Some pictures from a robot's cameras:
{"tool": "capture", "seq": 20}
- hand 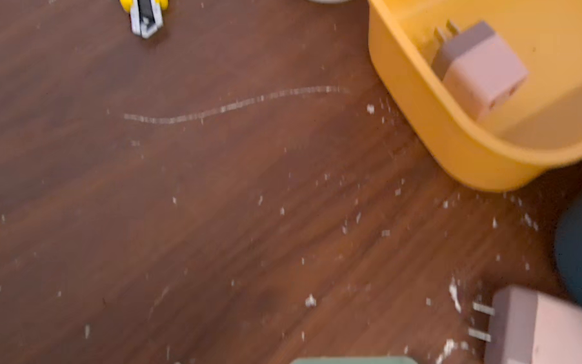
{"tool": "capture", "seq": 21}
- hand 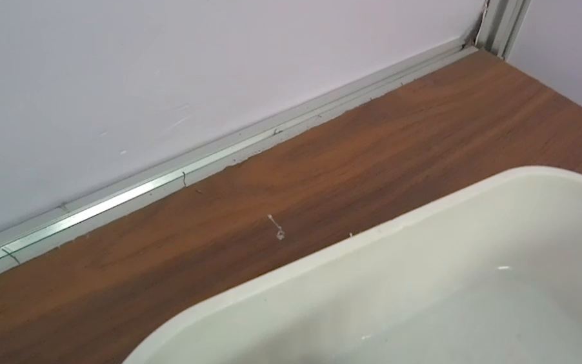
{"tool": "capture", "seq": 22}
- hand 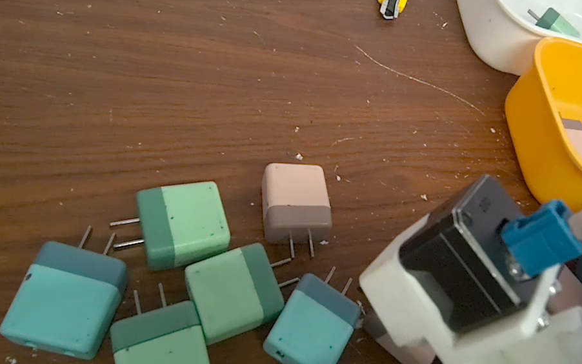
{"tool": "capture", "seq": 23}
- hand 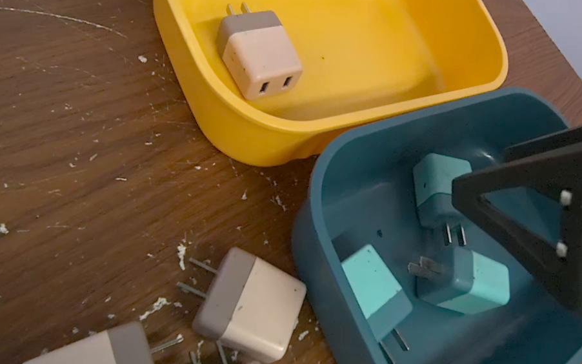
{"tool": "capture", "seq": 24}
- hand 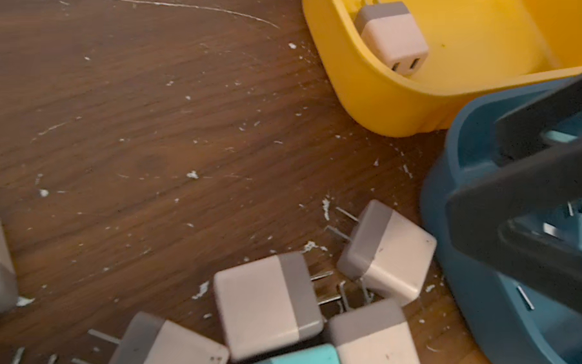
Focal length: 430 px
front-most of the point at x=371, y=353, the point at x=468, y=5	the point at x=371, y=353
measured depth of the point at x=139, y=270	235 millimeters
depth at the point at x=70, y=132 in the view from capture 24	260 millimeters
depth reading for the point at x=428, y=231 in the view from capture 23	305 millimeters
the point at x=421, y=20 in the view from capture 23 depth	378 millimeters
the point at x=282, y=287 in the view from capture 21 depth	157 millimeters
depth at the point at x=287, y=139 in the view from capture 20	268 millimeters
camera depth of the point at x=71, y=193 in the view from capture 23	241 millimeters
